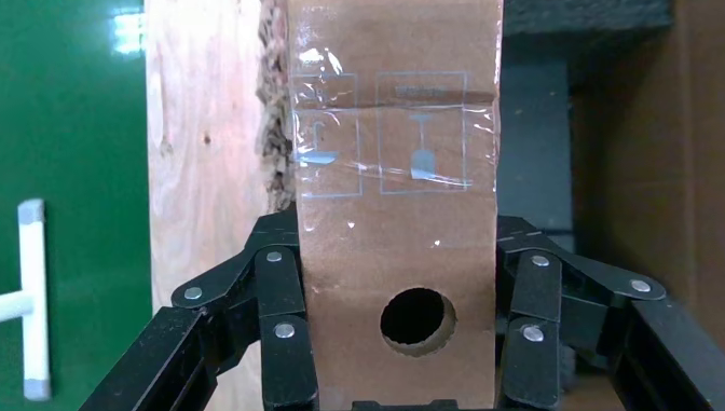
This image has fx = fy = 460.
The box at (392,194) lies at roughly 12cm from the camera.
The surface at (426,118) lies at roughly 12cm from the camera.
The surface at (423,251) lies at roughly 12cm from the camera.
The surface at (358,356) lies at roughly 13cm from the camera.
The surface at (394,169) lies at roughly 12cm from the camera.
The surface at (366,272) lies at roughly 13cm from the camera.
